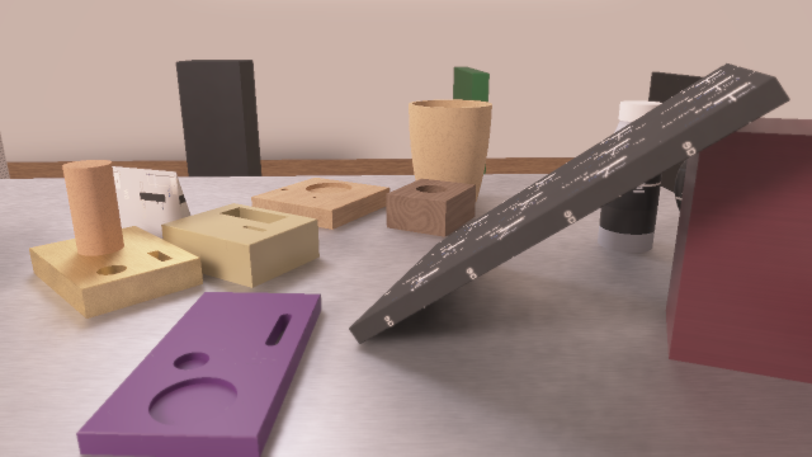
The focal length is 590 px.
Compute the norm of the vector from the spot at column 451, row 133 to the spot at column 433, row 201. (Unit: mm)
93 mm
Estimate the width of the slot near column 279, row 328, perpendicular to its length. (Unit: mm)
7 mm
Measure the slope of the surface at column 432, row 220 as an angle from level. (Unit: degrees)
90 deg
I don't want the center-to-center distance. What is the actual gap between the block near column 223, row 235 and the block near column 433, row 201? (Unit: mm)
90 mm
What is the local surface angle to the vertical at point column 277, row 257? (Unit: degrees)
0 deg
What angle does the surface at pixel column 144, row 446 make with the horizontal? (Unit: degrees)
90 deg
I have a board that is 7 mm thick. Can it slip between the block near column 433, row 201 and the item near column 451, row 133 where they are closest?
Yes
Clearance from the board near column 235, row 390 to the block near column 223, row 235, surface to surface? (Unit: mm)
31 mm
